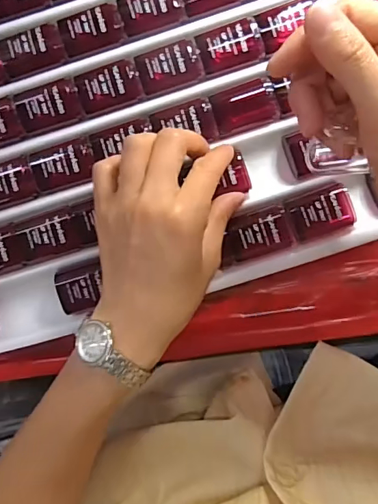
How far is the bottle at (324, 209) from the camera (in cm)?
31.2
